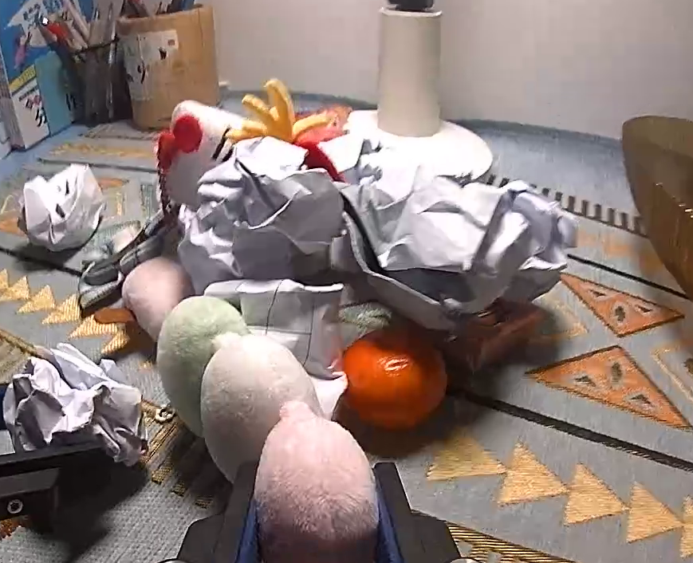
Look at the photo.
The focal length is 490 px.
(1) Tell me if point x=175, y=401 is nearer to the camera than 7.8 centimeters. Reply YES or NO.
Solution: NO
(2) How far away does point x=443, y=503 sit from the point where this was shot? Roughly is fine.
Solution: 16 centimeters
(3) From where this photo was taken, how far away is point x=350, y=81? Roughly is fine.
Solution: 45 centimeters
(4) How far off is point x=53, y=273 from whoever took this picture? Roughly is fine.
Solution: 27 centimeters
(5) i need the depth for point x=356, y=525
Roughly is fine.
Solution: 9 centimeters
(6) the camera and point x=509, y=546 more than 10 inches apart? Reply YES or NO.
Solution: NO
